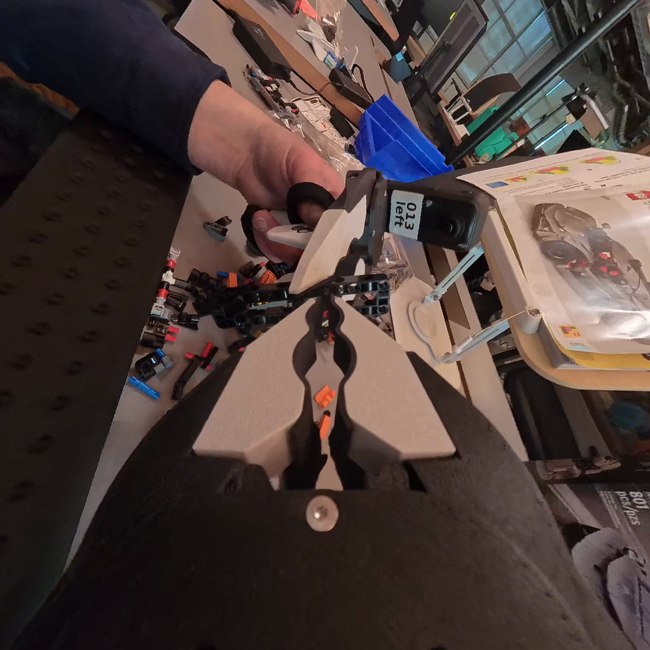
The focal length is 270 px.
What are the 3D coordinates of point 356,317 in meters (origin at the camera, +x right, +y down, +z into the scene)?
(0.013, -0.003, 0.114)

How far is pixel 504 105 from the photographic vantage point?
0.925 metres

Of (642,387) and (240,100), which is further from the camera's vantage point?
(642,387)

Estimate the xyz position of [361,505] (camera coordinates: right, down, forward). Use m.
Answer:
(0.007, 0.034, 0.051)

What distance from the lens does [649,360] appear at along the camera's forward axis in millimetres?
261

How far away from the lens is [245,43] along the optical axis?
0.519 metres

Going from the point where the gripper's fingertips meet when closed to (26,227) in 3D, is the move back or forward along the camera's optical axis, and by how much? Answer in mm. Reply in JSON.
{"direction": "forward", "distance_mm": 33}

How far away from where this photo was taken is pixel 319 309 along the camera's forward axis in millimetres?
124

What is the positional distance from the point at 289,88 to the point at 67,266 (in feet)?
1.968

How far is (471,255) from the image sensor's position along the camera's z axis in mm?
448

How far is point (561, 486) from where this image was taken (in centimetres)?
36.4

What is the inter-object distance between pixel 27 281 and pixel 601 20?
4.508 feet

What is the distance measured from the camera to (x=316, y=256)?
0.491 feet

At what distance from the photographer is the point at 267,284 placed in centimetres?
15.5

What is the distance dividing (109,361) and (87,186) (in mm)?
149

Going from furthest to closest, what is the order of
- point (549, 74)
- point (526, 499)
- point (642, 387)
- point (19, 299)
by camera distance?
1. point (549, 74)
2. point (642, 387)
3. point (19, 299)
4. point (526, 499)

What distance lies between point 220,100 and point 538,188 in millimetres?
480

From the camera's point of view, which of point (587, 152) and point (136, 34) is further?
point (587, 152)

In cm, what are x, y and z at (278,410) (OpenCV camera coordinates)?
(-1.3, 2.3, 7.3)

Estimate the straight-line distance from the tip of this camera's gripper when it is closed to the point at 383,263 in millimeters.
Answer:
304

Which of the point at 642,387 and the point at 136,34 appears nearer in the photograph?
the point at 136,34

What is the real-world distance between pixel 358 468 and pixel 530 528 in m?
0.239

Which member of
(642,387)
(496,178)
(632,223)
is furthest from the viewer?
(496,178)

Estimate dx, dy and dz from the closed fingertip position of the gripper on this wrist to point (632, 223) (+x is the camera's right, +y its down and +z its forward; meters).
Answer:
(0.380, -0.110, 0.186)

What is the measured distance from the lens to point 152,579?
4.2 centimetres

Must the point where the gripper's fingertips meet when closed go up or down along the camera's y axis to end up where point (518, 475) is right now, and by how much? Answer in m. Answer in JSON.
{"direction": "down", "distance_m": 0.048}

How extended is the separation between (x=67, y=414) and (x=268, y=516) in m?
0.180
